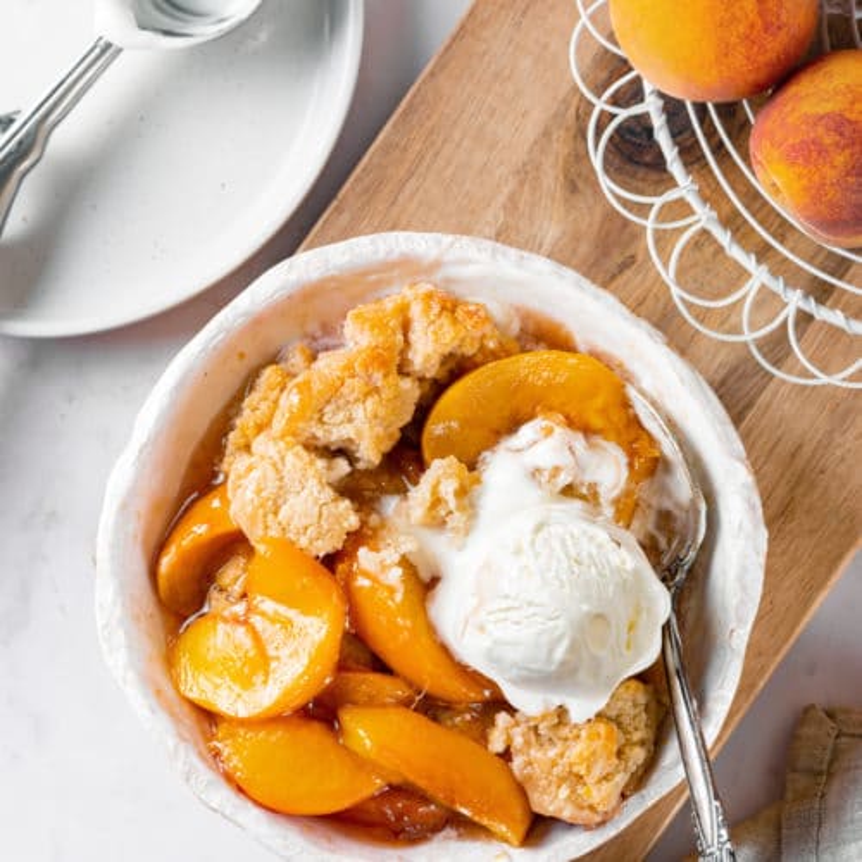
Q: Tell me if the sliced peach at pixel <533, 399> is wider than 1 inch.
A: yes
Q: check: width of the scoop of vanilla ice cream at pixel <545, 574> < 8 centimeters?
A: yes
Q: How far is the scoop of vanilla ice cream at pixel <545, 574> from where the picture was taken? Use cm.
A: ~55.4 centimeters
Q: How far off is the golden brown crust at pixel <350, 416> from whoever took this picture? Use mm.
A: ~565 millimeters
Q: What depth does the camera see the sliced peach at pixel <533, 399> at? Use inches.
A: ~22.7 inches
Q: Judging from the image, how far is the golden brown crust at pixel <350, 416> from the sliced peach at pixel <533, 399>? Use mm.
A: ~51 millimeters
